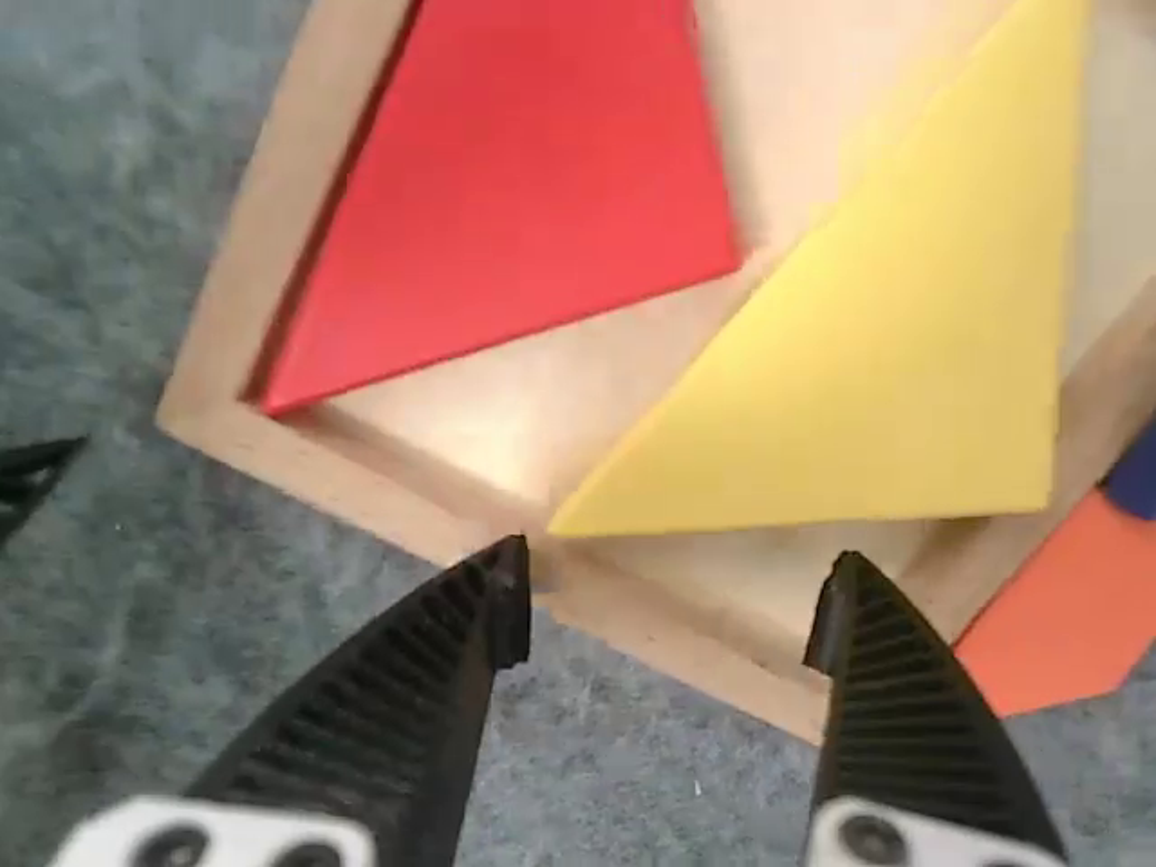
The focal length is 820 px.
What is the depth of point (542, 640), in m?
0.142
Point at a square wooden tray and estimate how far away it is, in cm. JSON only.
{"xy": [356, 461], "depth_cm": 12.0}
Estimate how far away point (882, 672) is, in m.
0.094
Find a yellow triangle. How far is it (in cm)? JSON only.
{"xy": [885, 362], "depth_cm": 11.2}
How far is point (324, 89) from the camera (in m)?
0.102
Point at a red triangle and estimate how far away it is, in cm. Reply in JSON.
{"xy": [526, 181], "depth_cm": 10.6}
